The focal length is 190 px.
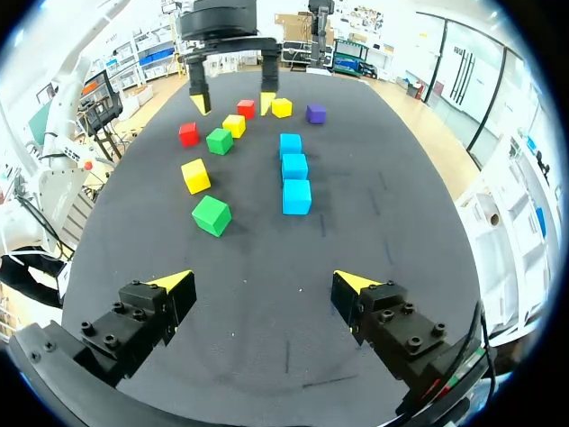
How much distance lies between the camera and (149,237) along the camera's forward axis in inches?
7.78

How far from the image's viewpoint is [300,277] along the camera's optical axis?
0.19m

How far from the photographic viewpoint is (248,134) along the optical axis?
0.31 meters

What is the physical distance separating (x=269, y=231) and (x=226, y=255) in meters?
0.06

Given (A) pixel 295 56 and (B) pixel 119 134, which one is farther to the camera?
(A) pixel 295 56

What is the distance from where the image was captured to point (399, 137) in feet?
1.17

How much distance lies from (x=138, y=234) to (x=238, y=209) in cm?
14.4

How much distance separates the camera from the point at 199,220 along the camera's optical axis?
190 mm

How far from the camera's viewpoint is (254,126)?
13.00 inches

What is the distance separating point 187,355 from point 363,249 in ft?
0.74

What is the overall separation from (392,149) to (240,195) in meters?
0.31

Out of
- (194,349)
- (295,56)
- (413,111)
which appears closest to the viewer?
(194,349)

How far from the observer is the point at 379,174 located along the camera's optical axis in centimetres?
28.1

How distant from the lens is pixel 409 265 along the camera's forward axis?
20.0 cm

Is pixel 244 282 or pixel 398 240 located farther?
pixel 398 240

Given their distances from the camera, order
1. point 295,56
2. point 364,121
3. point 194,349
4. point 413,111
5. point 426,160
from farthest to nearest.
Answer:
1. point 295,56
2. point 413,111
3. point 364,121
4. point 426,160
5. point 194,349

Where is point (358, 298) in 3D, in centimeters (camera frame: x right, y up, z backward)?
(3.3, -3.7, -7.2)

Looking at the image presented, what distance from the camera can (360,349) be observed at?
0.15 metres

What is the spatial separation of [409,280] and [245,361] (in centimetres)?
20.5

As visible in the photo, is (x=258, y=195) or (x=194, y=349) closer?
(x=194, y=349)

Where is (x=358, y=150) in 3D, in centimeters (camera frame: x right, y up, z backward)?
(13.4, 11.0, -30.9)

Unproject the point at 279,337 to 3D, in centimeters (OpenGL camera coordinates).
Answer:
(-0.3, -11.9, -15.5)

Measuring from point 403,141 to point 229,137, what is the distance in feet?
1.21
